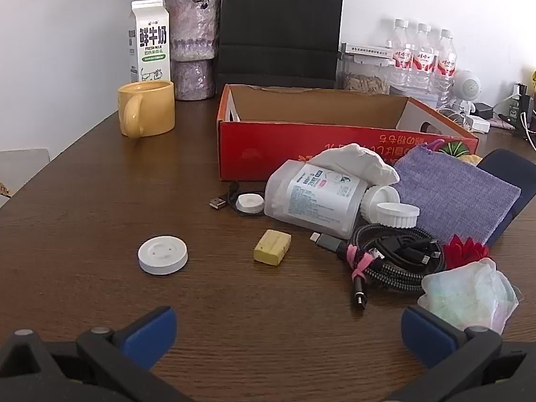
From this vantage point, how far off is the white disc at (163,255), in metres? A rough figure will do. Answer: 0.27
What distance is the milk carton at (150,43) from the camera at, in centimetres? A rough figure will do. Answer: 61
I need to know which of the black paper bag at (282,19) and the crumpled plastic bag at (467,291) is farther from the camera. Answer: black paper bag
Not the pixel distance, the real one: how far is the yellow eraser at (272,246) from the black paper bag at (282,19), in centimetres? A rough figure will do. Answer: 58
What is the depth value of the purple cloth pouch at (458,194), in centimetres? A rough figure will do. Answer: 31
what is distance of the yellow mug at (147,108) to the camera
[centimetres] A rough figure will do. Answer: 50
